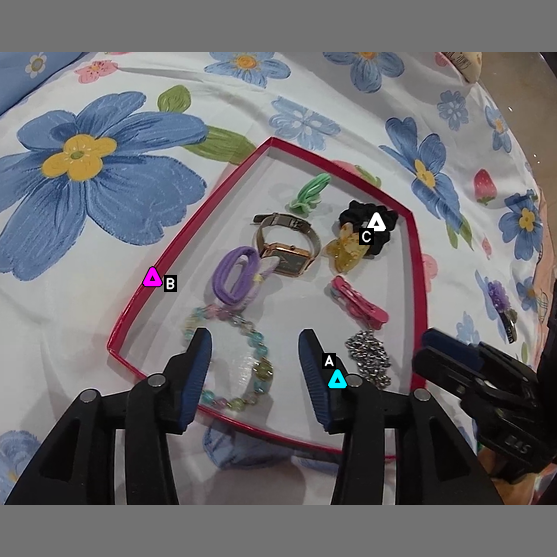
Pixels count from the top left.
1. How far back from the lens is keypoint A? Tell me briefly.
It's about 0.083 metres away.
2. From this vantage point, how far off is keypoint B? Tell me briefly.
Around 0.129 metres.
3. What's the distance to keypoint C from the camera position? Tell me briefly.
0.247 metres or so.
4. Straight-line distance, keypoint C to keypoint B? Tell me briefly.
approx 0.227 metres
